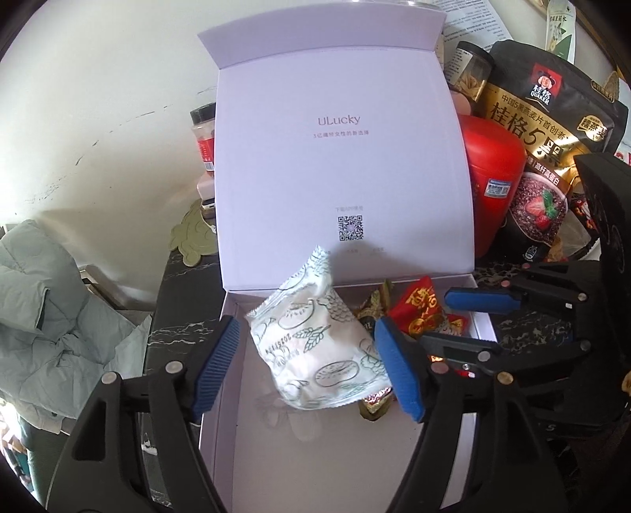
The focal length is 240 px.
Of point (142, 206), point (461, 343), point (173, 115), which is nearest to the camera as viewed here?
point (461, 343)

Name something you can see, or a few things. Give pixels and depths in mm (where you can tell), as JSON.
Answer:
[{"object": "pale green jacket", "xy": [43, 316]}, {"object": "bottle", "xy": [203, 138], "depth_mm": 281}, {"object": "red canister", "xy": [497, 178], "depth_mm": 163}, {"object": "white snack packet", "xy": [320, 339]}, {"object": "open white ULucky box", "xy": [323, 454], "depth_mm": 148}]

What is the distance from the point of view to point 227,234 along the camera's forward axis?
0.197 meters

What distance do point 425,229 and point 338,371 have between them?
0.416 ft

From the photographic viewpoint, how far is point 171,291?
11.30 inches

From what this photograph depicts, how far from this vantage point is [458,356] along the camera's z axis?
0.105 meters

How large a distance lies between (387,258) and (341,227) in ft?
0.146

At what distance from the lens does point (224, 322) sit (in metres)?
0.104

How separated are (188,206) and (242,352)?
32.8 cm

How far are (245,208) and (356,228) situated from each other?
91mm

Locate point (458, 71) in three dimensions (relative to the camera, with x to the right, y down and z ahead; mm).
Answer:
(195, -236, 201)

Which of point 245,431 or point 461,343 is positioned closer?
point 461,343

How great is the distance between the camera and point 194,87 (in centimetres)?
26.8

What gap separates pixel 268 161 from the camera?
7.37 inches

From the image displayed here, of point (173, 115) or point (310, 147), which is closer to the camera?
point (310, 147)

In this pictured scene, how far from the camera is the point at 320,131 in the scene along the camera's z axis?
0.180 m

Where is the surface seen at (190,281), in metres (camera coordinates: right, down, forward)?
(-0.156, 0.038, 0.293)

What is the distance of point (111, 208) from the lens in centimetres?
39.0
